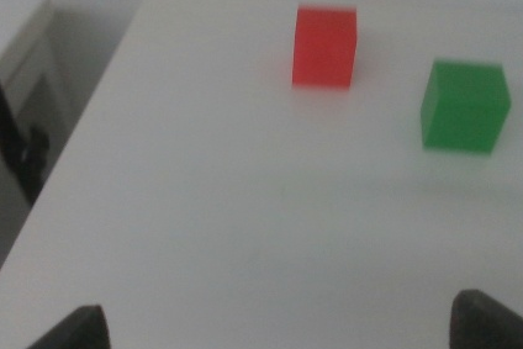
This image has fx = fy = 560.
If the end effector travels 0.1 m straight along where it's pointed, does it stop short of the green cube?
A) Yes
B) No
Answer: A
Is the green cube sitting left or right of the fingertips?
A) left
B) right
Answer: B
